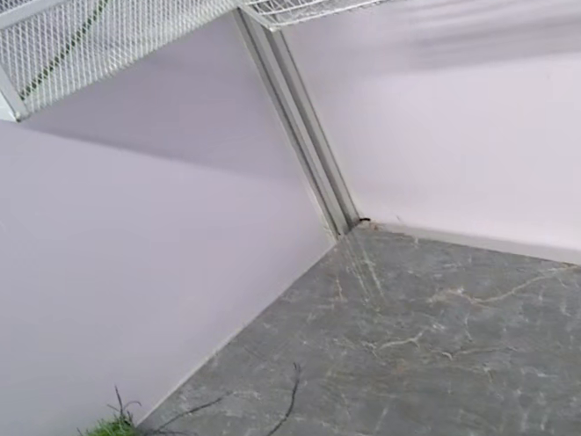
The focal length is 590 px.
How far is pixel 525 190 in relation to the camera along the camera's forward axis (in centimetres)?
49.7

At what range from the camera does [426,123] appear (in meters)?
0.555

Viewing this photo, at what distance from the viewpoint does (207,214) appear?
67.4cm

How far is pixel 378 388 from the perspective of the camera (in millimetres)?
476

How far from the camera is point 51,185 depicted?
0.592m

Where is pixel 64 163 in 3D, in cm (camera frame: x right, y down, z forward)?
(-20.5, -4.6, 59.7)

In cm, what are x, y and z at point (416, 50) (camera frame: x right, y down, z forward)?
(11.5, -13.9, 52.4)

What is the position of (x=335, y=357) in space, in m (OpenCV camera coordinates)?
(0.045, 0.120, 0.540)

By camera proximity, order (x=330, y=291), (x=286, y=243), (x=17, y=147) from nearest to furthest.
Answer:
(x=17, y=147)
(x=330, y=291)
(x=286, y=243)

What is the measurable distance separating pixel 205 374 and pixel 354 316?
0.547 feet

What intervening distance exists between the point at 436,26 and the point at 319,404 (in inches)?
12.33

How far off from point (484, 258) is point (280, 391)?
22.6cm

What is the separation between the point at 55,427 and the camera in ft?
1.958

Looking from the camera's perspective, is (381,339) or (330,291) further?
(330,291)

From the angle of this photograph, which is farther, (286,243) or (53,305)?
(286,243)

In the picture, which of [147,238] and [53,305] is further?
[147,238]

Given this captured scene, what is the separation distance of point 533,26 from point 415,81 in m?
0.133

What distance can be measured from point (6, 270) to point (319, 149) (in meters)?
0.337

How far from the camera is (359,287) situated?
2.035 feet

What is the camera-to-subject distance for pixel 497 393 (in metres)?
0.410

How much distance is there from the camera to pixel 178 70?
65.2 cm

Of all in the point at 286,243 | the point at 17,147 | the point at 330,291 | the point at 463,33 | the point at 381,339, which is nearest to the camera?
the point at 463,33

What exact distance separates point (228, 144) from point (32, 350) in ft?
0.901
